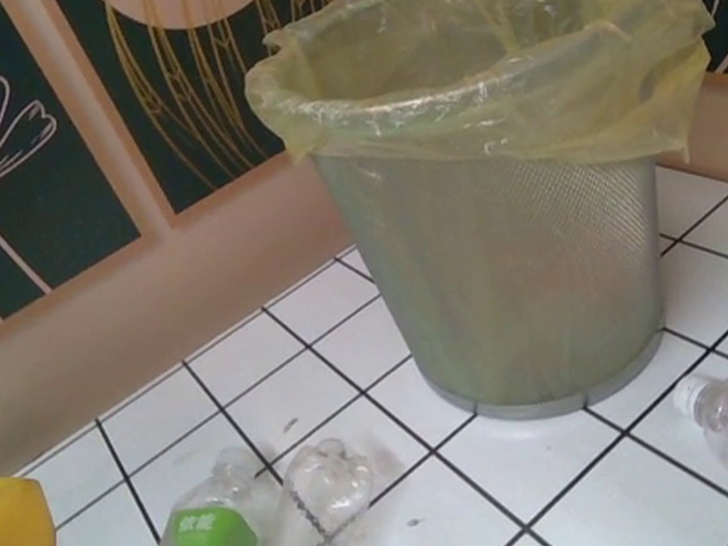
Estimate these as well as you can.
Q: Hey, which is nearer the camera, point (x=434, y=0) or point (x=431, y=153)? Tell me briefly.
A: Looks like point (x=431, y=153).
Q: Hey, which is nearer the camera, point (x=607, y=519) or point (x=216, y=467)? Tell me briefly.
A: Looks like point (x=607, y=519).
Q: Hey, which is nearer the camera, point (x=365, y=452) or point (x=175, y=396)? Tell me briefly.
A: Looks like point (x=365, y=452).
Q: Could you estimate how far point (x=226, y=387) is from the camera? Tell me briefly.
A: Looks like 69.7 centimeters.
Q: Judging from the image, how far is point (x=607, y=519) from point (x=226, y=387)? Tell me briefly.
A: Roughly 37.8 centimeters in a straight line.
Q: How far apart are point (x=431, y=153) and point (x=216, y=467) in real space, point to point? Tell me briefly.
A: Somewhere around 32.8 centimeters.
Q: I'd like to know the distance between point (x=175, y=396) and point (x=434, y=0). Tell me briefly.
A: ~44.2 centimeters
